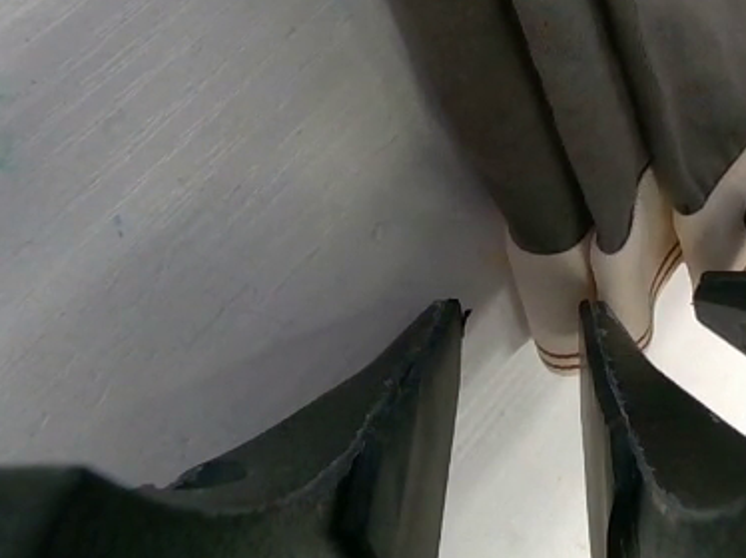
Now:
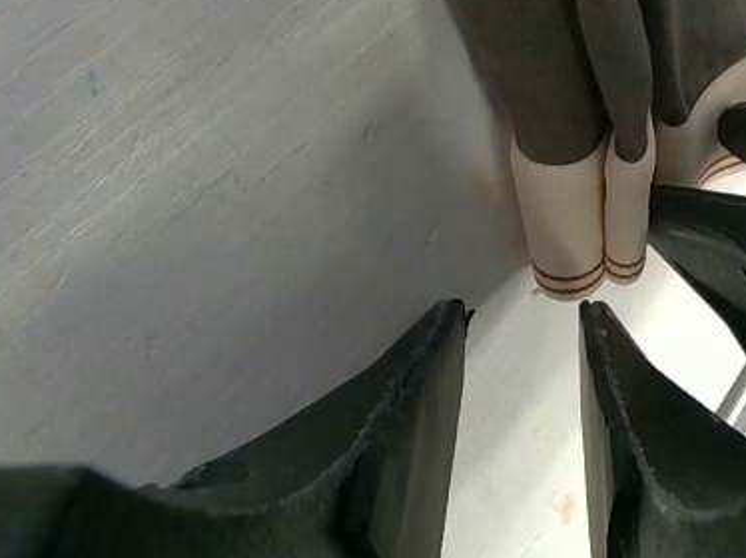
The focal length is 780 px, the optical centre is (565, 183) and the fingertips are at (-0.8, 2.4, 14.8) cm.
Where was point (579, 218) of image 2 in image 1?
[574, 299]
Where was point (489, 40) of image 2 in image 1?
[475, 144]
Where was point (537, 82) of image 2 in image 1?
[523, 180]
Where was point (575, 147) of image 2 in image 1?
[561, 239]
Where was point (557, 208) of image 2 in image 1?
[551, 292]
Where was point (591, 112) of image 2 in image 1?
[573, 208]
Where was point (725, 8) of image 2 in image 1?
[721, 92]
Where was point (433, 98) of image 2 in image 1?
[434, 193]
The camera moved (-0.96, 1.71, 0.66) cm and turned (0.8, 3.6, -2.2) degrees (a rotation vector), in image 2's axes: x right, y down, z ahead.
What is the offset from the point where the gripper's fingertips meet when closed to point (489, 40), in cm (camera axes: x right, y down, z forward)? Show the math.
Match in image 1: (475, 144)
Lens distortion: small
Without the rotation = (475, 144) rotated by (-0.8, -3.6, 2.2) degrees = (426, 150)
Parallax in y = 150 - 40 = 110 px
Pixels from centre = 150 - 183 = -33 px
Depth = (focal length * move down - pixels from centre * move ahead) / parallax = (780 * 1.71 - (-33) * 0.66) / 110 = (1333.8 - (-21.78)) / 110 = 1355.58 / 110 = 12.3 cm
Right of the camera = (x - centre x) * depth / focal length = (489 - 565) * 12.3 / 780 = -1.2 cm
Down from the camera = (y - centre y) * depth / focal length = (40 - 183) * 12.3 / 780 = -2.3 cm
Offset = (right, down, depth) - fingertips = (-1.2, -2.3, 12.3) - (-0.8, 2.4, 14.8) = (-0.4, -4.7, -2.5) cm
If I closed now, would that point be between the fingertips? no
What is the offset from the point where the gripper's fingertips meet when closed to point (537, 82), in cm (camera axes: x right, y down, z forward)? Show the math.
Match in image 1: (523, 180)
Lens distortion: small
Without the rotation = (523, 180) rotated by (-0.8, -3.6, 2.2) degrees = (474, 188)
Parallax in y = 188 - 82 = 106 px
Pixels from centre = 188 - 183 = 5 px
Depth = (focal length * move down - pixels from centre * move ahead) / parallax = (780 * 1.71 - 5 * 0.66) / 106 = (1333.8 - 3.3) / 106 = 1330.5 / 106 = 12.6 cm
Right of the camera = (x - centre x) * depth / focal length = (537 - 565) * 12.6 / 780 = -0.5 cm
Down from the camera = (y - centre y) * depth / focal length = (82 - 183) * 12.6 / 780 = -1.6 cm
Offset = (right, down, depth) - fingertips = (-0.5, -1.6, 12.6) - (-0.8, 2.4, 14.8) = (0.3, -4.0, -2.2) cm
If I closed now, would that point be between the fingertips? no
